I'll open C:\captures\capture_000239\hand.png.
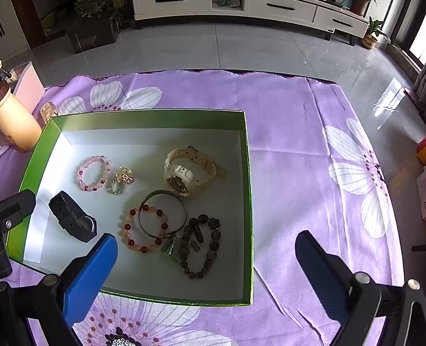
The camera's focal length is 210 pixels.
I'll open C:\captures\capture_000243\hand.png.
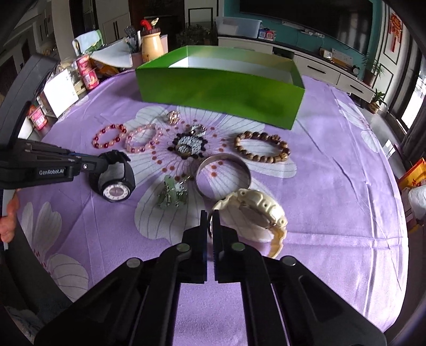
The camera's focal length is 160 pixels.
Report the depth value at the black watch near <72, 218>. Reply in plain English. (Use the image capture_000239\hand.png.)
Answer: The camera sees the black watch near <72, 218> at a depth of 192 millimeters.
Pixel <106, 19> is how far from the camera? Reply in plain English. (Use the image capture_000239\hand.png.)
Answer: The camera depth at pixel <106, 19> is 1090 millimeters.
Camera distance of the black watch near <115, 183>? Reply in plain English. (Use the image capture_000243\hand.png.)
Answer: From where the picture was taken, the black watch near <115, 183> is about 143 millimeters away.
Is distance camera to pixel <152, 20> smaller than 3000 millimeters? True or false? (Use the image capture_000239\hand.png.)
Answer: True
